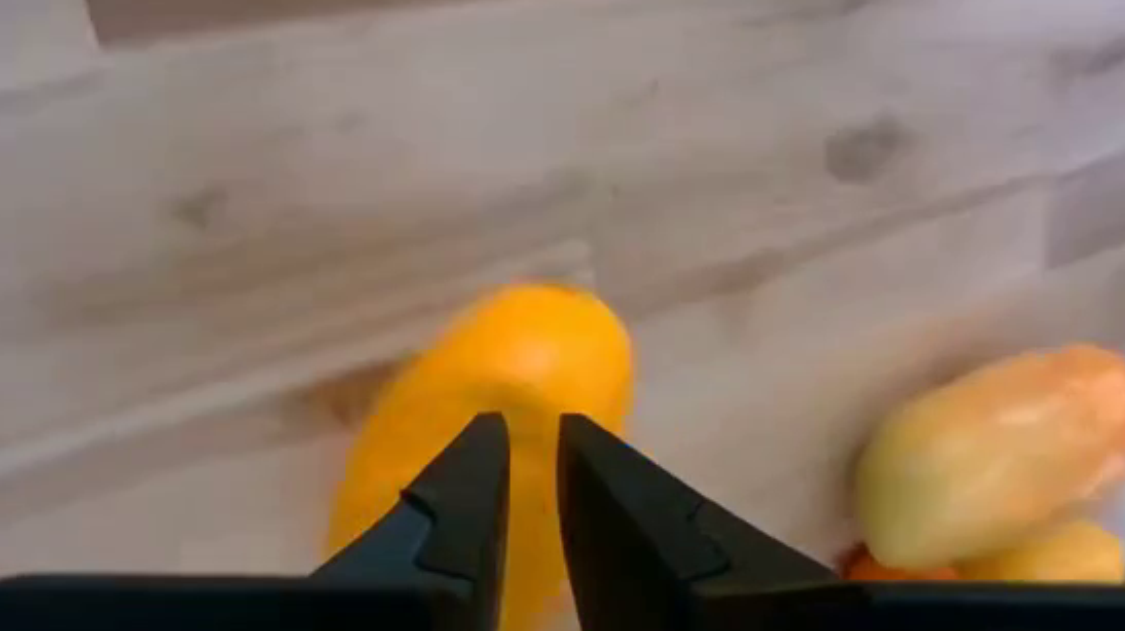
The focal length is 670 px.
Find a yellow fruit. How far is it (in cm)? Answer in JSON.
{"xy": [1000, 447], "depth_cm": 22.2}
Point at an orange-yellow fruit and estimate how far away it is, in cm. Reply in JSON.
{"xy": [1074, 551], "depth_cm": 25.4}
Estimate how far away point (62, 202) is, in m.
0.150
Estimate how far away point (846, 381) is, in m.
0.246
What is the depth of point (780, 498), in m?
0.247
